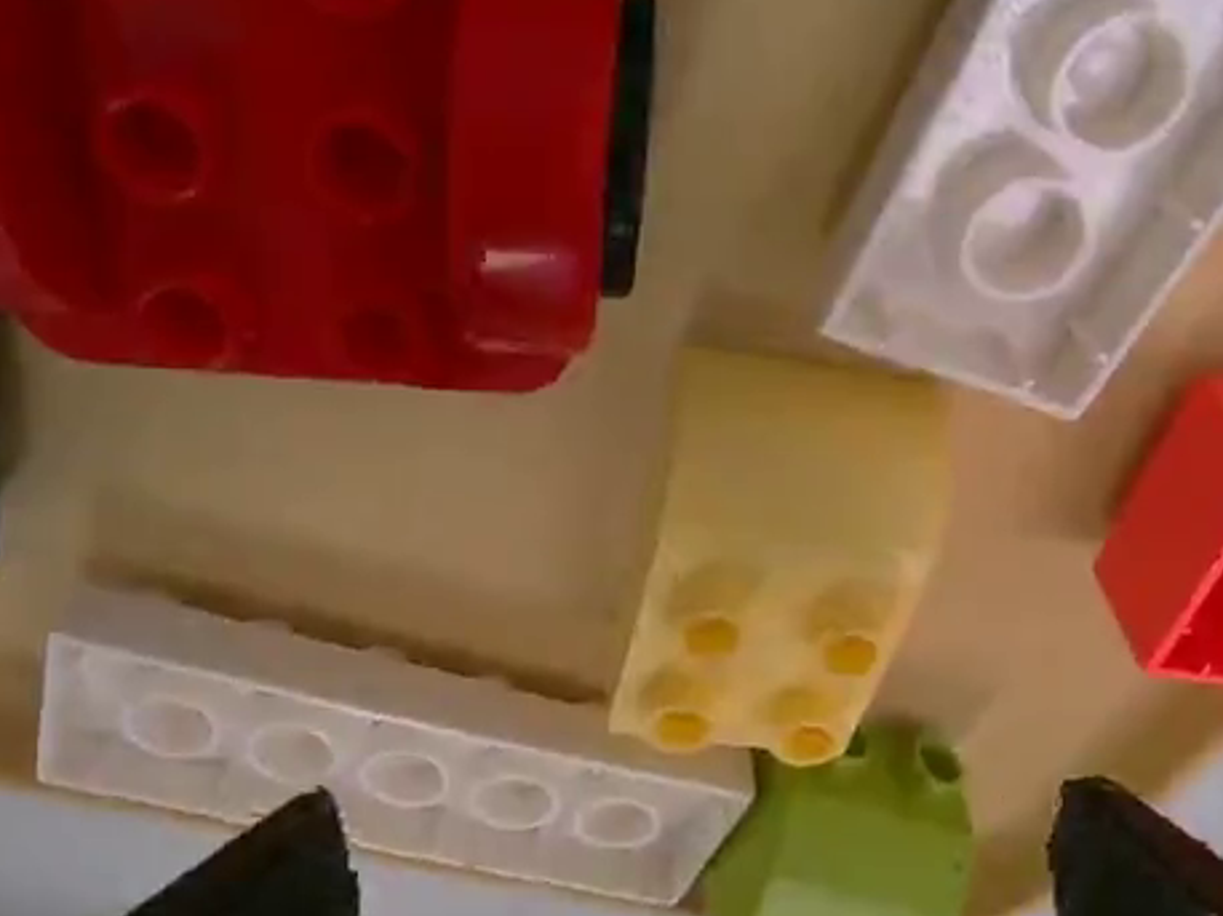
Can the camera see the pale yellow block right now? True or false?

true

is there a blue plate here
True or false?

false

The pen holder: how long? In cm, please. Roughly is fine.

not found

